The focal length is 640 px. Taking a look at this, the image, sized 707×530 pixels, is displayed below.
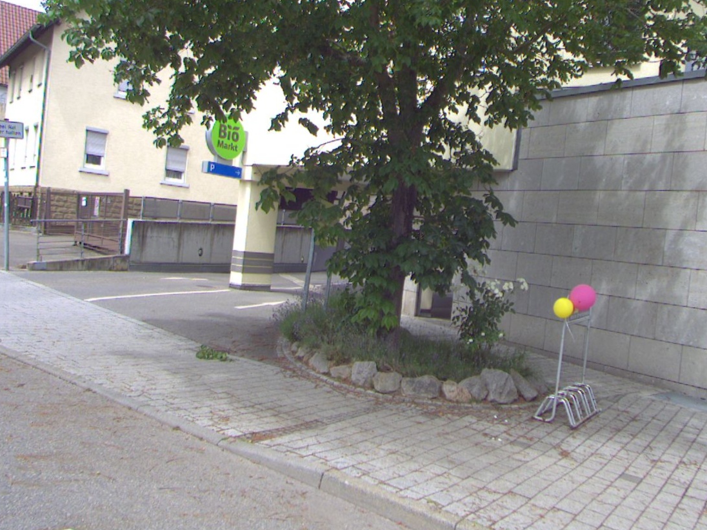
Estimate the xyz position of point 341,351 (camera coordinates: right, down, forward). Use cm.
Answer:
(-14, 96, 736)

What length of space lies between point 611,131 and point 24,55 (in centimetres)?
2817

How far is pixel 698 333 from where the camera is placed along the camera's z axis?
8361 millimetres

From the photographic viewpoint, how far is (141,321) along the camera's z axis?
31.9ft

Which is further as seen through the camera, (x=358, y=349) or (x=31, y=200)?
(x=31, y=200)

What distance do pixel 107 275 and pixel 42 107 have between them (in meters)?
13.3

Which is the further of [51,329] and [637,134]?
[637,134]

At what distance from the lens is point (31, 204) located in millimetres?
24521

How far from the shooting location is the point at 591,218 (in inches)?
383

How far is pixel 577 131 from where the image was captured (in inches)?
394

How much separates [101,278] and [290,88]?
383 inches

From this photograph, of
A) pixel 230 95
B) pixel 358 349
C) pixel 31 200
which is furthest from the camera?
pixel 31 200

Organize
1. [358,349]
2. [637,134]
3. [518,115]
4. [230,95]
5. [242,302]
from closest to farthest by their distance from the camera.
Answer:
1. [518,115]
2. [230,95]
3. [358,349]
4. [637,134]
5. [242,302]

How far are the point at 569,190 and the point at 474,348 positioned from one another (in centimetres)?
396

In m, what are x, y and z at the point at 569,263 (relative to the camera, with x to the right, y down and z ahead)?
(3.44, -0.03, 10.00)

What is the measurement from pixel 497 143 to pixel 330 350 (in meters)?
5.54

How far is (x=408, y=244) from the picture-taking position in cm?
705

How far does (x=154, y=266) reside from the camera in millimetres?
17074

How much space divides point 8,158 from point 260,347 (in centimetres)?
2834

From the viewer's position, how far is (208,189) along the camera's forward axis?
28.7 meters

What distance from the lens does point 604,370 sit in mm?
9390

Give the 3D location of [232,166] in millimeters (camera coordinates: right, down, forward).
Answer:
(-2833, -2231, 15016)

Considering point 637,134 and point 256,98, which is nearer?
point 256,98
